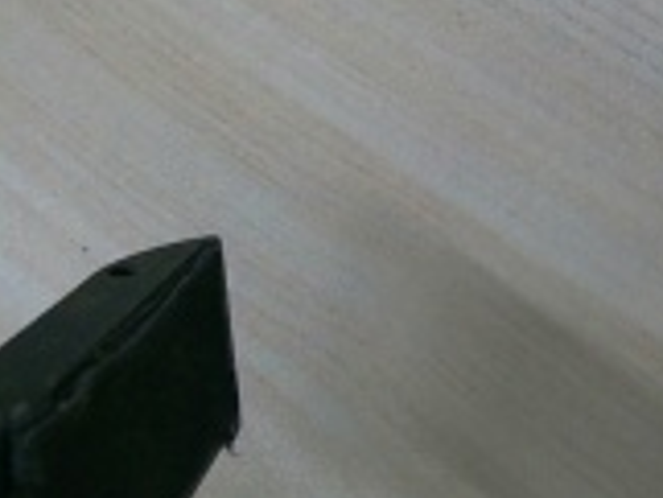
Depth of the point at column 146, row 277 from the viewer? A rough figure will do.
About 9 centimetres

how far away is the point at column 277, row 467 from the camera in this shot
A rough figure will do.
About 13 centimetres

Give me the range from the camera to the point at column 417, row 141. A rough figure will do.
About 13 centimetres

Estimate how far the point at column 417, row 141 lies from the point at column 216, row 269 in the physical scene. A rough figure will do.
About 5 centimetres

